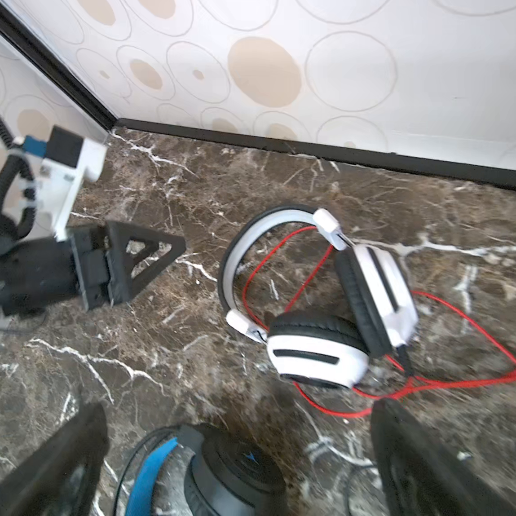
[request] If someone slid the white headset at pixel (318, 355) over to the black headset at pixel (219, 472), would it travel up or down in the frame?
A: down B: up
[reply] A
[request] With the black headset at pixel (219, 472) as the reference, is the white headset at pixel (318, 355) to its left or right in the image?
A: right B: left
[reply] A
